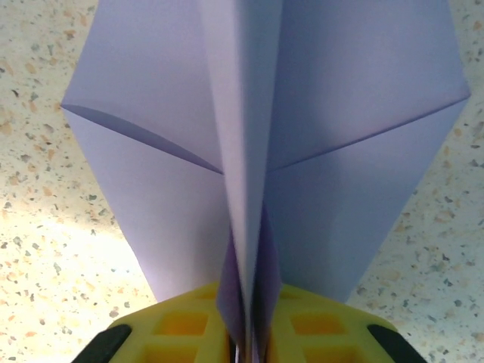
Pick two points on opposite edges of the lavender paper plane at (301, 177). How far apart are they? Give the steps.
Actual size ≈ 9.6 cm
Endpoints: (96, 177), (420, 177)
Apparent size = 420 − 96 = 324 px
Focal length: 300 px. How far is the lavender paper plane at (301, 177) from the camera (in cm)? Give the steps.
Depth = focal length × actual size / apparent size = 300 × 9.6 / 324 = 8.9 cm
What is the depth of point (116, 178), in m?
0.089
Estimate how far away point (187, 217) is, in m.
0.090
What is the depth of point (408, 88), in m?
0.080
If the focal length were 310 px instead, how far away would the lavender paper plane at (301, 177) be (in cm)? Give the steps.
Depth = focal length × actual size / apparent size = 310 × 9.6 / 324 = 9.2 cm
